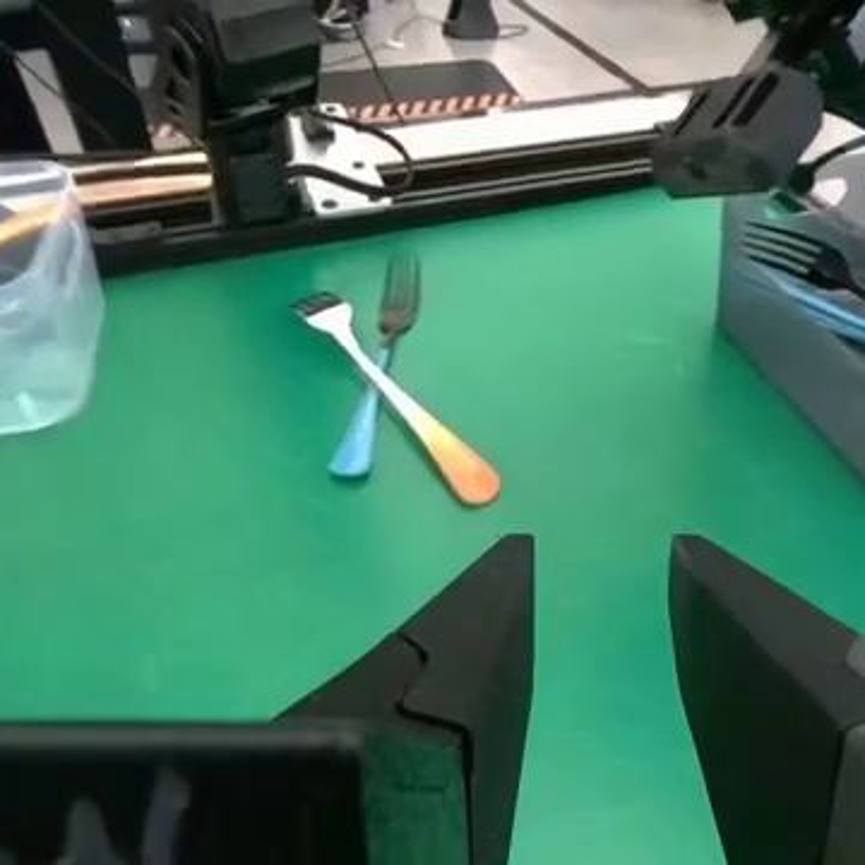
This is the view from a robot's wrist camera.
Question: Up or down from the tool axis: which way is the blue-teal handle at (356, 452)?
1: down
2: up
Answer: 1

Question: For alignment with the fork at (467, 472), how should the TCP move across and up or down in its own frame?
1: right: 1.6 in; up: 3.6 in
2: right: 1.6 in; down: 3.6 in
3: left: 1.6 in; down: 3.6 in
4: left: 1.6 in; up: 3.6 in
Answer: 3

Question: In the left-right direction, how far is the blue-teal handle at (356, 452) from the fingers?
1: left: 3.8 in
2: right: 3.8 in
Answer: 1

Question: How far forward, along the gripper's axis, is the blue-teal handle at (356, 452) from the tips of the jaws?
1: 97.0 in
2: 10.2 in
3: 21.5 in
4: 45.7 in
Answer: 2

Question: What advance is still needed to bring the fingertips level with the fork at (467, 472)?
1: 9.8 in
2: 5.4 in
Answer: 1

